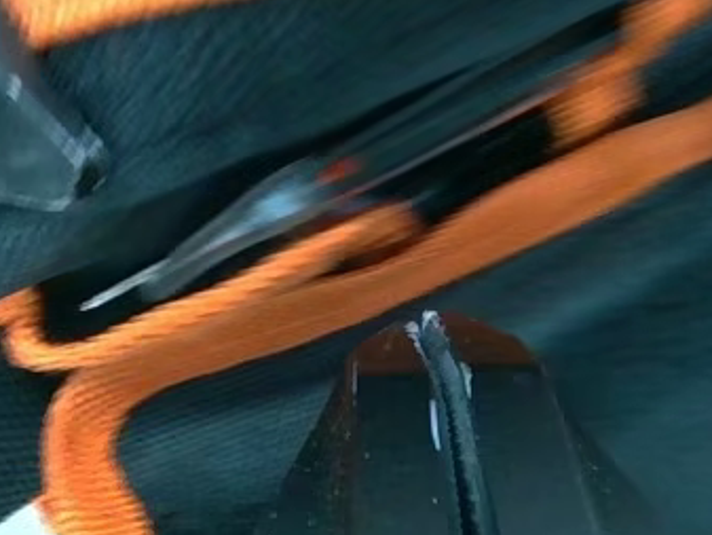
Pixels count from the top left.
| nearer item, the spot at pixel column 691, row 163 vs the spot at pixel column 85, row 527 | spot at pixel column 85, row 527 |
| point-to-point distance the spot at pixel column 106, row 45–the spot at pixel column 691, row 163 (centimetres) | 9.1 |
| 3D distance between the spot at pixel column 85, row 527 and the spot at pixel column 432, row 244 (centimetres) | 5.9 |
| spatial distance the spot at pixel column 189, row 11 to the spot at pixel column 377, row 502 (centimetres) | 4.6 |
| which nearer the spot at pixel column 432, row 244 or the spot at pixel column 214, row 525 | spot at pixel column 214, row 525 |
